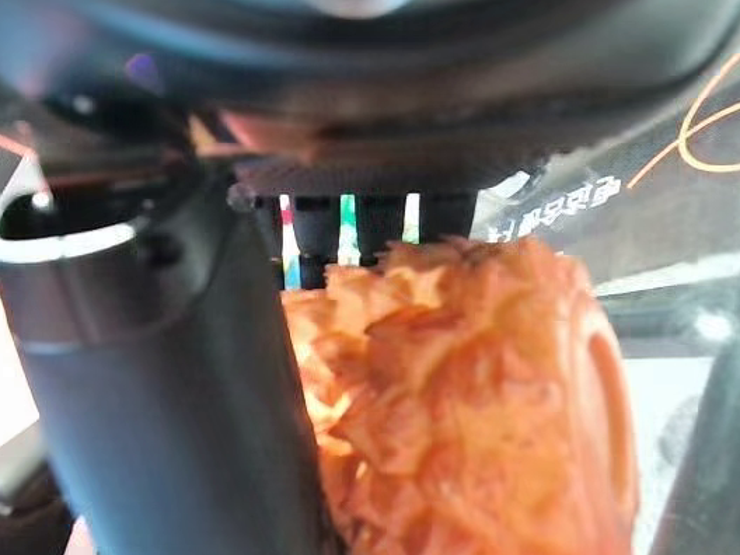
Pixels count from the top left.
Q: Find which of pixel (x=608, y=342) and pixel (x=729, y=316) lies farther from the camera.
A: The farther one is pixel (x=729, y=316).
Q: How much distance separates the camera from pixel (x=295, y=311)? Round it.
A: Pixel (x=295, y=311) sits about 9 cm away.
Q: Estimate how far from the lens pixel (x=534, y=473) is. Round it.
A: 8 cm or so.
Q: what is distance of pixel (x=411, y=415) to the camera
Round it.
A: 8 cm or so.
